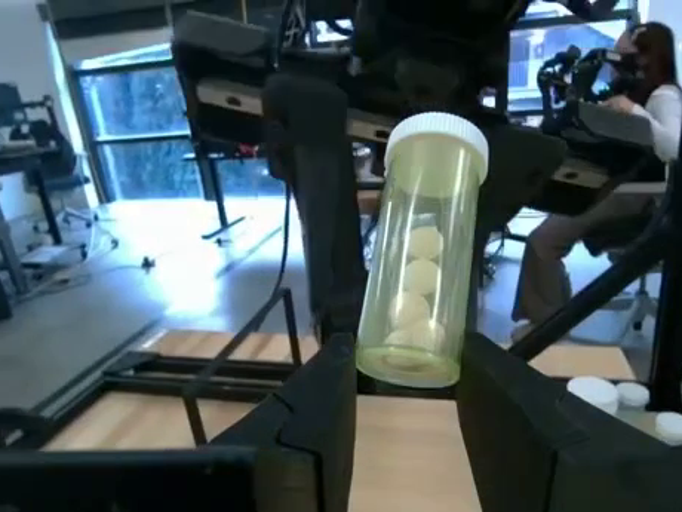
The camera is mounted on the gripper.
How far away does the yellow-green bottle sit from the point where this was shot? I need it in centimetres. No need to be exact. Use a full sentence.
Along the camera's viewing axis, the yellow-green bottle is 12 centimetres out.
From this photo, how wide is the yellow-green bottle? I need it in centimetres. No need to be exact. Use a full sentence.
The width of the yellow-green bottle is 2 centimetres.
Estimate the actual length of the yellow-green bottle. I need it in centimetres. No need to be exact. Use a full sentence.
Measured end to end, the yellow-green bottle is approximately 7 centimetres.
